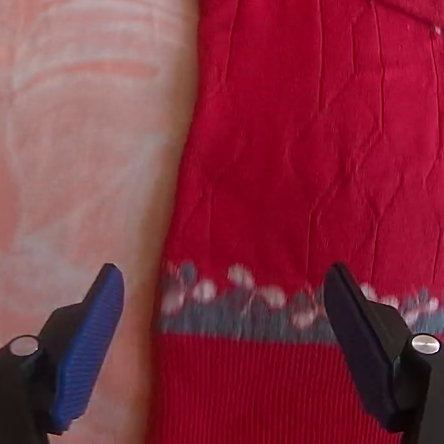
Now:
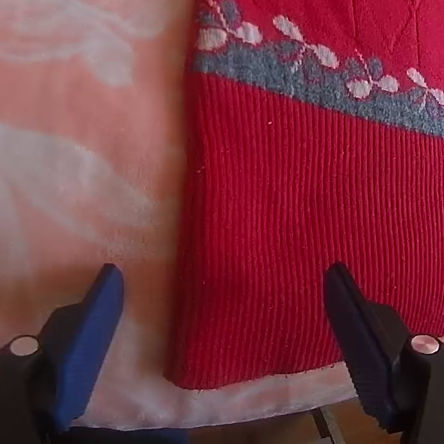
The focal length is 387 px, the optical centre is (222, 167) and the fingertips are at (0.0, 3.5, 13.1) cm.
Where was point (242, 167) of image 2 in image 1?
[193, 394]
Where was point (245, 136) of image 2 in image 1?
[197, 374]
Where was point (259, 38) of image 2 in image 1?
[213, 293]
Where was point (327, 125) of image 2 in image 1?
[269, 356]
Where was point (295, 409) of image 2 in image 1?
out of view
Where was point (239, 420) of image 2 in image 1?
out of view
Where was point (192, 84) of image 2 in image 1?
[155, 337]
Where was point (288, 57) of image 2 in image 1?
[238, 304]
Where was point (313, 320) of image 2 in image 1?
out of view
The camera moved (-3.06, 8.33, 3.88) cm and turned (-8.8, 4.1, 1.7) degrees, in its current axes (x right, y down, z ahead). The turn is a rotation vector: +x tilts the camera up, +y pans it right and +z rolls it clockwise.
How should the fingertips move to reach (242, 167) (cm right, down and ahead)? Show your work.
Match in image 1: (193, 394)
Lens distortion: too large to triangulate
Depth by eye ≈ 13.7 cm
Right of the camera = (x − centre x) × depth ÷ focal length = (242 − 222) × 13.7 ÷ 387 = 0.7 cm
Down from the camera = (y − centre y) × depth ÷ focal length = (167 − 167) × 13.7 ÷ 387 = 0.0 cm
From the fingertips = (right, down, depth) − fingertips = (0.7, 0.0, 13.7) − (0.0, 3.5, 13.1) = (0.7, -3.5, 0.6) cm
Between the fingers? no
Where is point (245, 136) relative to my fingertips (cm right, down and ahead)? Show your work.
Match in image 1: (197, 374)
Lens distortion: too large to triangulate
Depth by eye ≈ 13.9 cm
Right of the camera = (x − centre x) × depth ÷ focal length = (245 − 222) × 13.9 ÷ 387 = 0.8 cm
Down from the camera = (y − centre y) × depth ÷ focal length = (136 − 167) × 13.9 ÷ 387 = -1.1 cm
From the fingertips = (right, down, depth) − fingertips = (0.8, -1.1, 13.9) − (0.0, 3.5, 13.1) = (0.8, -4.6, 0.8) cm
Between the fingers? no
